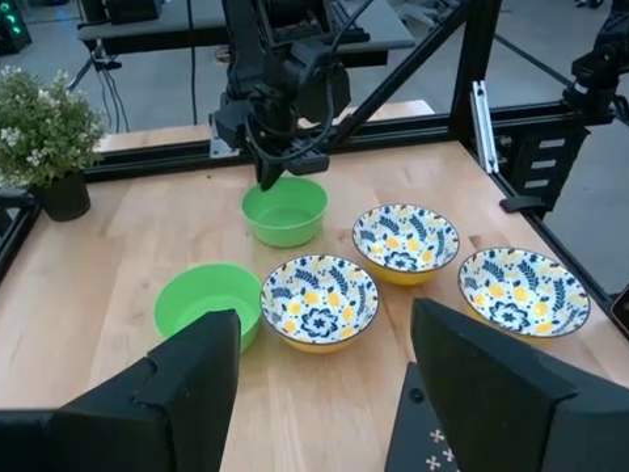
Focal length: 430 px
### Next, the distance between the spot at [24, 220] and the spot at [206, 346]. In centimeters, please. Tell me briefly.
I get 68.3 cm.

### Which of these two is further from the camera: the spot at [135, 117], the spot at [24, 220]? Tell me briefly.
The spot at [135, 117] is deeper.

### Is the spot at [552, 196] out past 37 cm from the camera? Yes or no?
yes

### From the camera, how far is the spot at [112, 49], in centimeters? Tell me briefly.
Maybe 99.5 cm.

